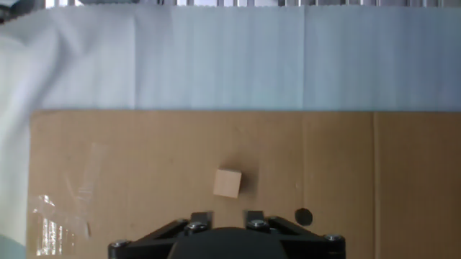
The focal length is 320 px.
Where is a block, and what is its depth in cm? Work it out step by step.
Location: (227, 177)
Edges: (225, 196), (229, 170)
Span in pixels = sqrt((229 - 225)^2 + (196 - 170)^2) = 26 px
Real span: about 3.0 cm
Depth = focal length * real span / span in pixels = 320 * 3.0 / 26 = 36.9 cm
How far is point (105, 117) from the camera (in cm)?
41.6
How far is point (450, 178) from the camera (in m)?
0.397
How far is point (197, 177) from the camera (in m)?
0.408
